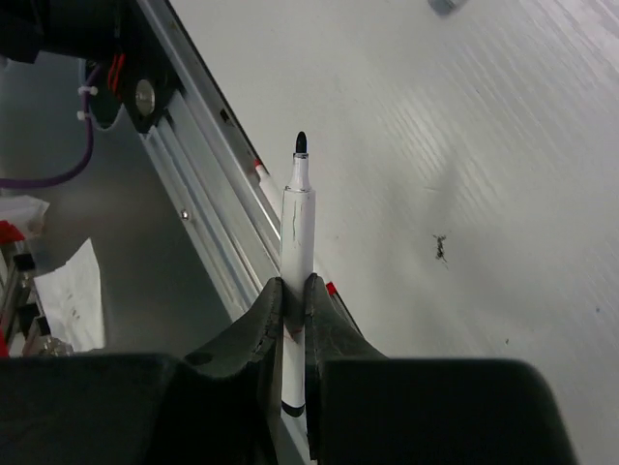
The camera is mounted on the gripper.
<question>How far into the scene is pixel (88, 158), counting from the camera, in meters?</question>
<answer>approx. 0.423 m</answer>
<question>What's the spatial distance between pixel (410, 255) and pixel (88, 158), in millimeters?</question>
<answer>approx. 388 mm</answer>
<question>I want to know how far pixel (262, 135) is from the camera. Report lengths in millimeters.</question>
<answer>approx. 248 mm</answer>
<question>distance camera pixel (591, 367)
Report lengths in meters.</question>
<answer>approx. 0.153 m</answer>
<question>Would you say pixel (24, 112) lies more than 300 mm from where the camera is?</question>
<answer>yep</answer>
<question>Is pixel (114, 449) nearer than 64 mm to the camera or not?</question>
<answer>yep</answer>
